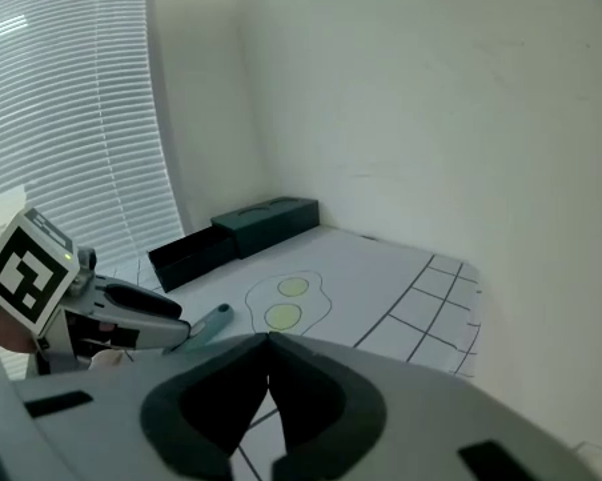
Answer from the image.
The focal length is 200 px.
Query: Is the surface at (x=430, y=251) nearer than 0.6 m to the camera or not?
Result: Yes
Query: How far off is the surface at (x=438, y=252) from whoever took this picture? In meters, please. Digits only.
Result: 0.327
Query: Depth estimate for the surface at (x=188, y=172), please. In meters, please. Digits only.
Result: 0.489
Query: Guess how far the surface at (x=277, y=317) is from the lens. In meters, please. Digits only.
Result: 0.245
